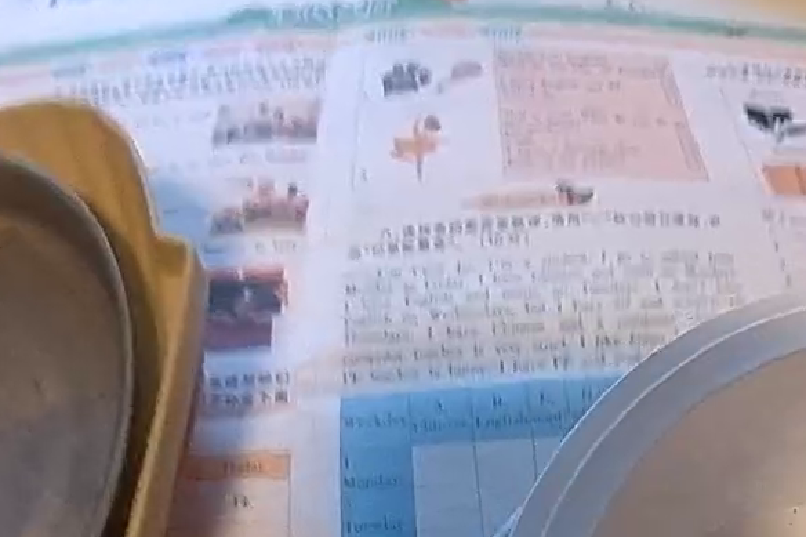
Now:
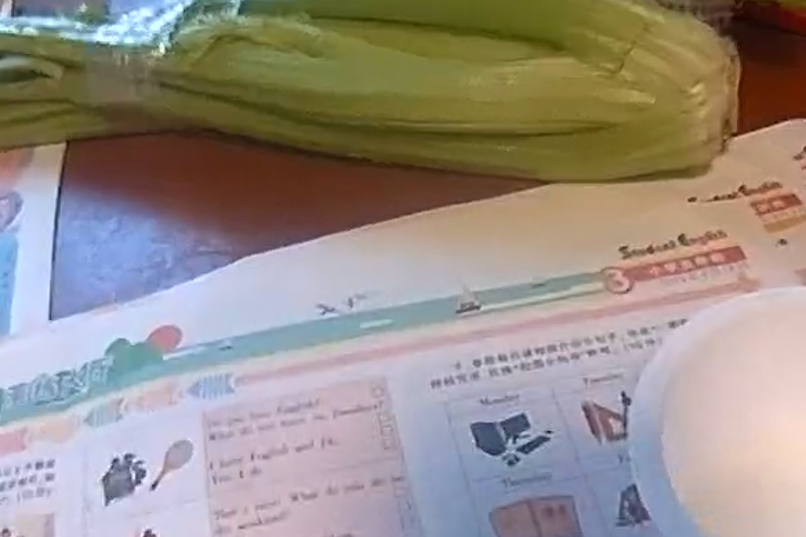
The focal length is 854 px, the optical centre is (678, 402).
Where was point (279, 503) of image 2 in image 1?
[568, 119]
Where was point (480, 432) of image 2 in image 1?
[752, 113]
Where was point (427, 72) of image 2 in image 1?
out of view
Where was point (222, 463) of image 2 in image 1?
[513, 82]
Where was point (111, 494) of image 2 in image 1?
[390, 90]
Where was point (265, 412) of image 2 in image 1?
[553, 58]
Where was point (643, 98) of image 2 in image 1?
out of view
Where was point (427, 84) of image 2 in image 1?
out of view
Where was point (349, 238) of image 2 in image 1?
out of view
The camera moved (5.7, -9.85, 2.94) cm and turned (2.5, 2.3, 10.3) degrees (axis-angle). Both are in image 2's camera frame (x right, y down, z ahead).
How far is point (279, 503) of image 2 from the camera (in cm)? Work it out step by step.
Same point in image 1: (568, 119)
Lens distortion: too large to triangulate
Depth by eye ≈ 22.9 cm
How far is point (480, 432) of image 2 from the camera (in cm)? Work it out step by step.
Same point in image 1: (752, 113)
Lens distortion: too large to triangulate
Depth by eye ≈ 25.5 cm
